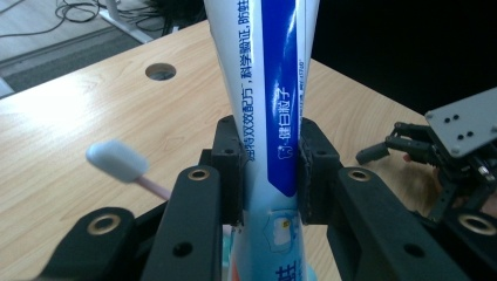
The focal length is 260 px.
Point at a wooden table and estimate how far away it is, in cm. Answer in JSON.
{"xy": [75, 117], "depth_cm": 33.3}
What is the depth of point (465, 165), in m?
0.251
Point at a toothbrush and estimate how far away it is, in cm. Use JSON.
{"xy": [120, 162], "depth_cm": 12.5}
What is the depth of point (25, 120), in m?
0.319
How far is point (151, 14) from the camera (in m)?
1.730
